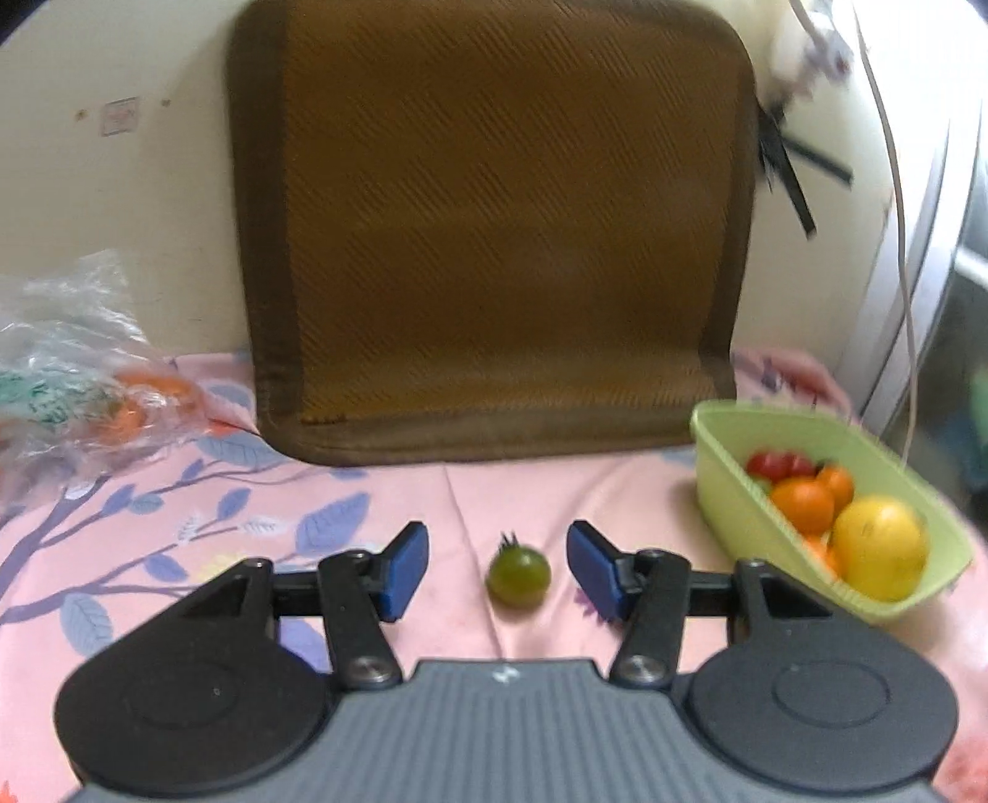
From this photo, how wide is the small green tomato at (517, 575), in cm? Around 2.6 centimetres
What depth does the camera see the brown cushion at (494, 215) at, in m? Around 0.275 metres
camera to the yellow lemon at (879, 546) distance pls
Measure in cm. Around 16.7 centimetres
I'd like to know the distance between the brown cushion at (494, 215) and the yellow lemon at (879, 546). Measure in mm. Around 295 millimetres
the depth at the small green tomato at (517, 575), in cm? Around 17.9 centimetres
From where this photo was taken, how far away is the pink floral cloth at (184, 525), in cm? Around 18.8 centimetres
